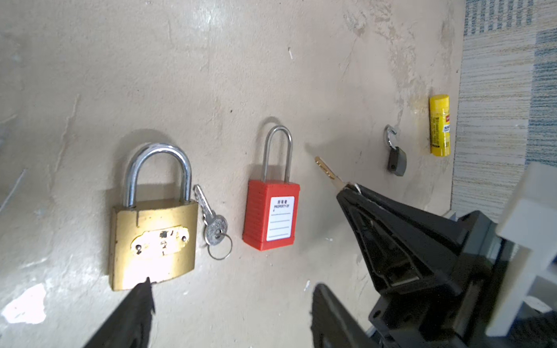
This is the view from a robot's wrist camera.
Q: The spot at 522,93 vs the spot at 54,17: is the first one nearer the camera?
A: No.
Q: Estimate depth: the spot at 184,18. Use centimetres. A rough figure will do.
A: 15 centimeters.
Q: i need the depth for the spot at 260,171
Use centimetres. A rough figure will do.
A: 21 centimeters.
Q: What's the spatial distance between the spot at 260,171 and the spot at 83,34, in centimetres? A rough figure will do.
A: 14 centimeters.
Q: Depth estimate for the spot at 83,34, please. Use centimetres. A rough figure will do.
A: 11 centimeters.
